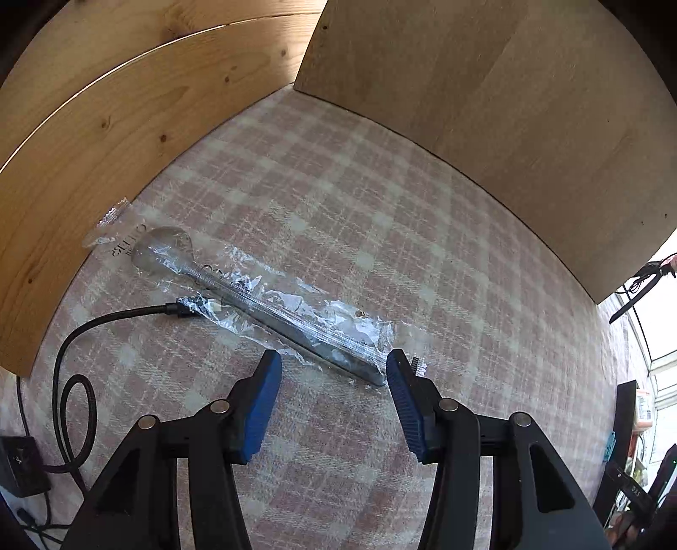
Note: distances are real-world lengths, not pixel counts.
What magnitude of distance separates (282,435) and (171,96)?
199 millimetres

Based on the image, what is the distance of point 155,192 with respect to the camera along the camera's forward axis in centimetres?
12.3

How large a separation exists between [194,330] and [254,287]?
0.118ft

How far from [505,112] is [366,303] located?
0.711ft

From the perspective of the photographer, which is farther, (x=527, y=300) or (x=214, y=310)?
(x=527, y=300)

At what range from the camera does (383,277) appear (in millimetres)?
147

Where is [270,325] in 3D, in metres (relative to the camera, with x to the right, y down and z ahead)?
(-0.030, 0.018, 0.117)

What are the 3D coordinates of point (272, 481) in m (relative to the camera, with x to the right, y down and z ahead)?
(-0.028, 0.087, 0.090)

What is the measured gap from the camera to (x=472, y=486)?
4.2cm

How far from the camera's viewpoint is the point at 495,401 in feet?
0.456

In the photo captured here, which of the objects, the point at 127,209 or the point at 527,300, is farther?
the point at 527,300

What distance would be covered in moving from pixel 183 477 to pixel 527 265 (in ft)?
1.023

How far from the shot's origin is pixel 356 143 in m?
0.189

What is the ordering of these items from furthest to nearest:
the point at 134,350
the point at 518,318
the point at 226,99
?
1. the point at 518,318
2. the point at 226,99
3. the point at 134,350

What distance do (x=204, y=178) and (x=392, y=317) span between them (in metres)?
0.140

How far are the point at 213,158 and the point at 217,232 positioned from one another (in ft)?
0.202

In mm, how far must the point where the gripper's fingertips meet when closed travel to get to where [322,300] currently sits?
29

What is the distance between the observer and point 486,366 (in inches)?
5.78

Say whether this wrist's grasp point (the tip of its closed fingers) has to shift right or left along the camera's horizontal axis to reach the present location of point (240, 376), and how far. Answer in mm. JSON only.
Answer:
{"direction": "left", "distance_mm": 41}

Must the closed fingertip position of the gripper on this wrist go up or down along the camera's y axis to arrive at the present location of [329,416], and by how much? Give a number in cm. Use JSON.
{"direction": "down", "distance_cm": 2.4}

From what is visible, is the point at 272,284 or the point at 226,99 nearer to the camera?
the point at 272,284

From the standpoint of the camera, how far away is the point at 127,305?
94mm

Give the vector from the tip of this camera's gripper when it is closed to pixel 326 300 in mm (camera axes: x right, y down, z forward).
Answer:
(-4, -28, 1)

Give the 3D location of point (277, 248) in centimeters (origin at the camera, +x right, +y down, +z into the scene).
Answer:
(-3.0, -2.0, 13.4)

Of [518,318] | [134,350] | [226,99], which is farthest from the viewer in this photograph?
[518,318]

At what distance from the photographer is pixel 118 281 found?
0.309 feet

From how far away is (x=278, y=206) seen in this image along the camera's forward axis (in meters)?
0.144
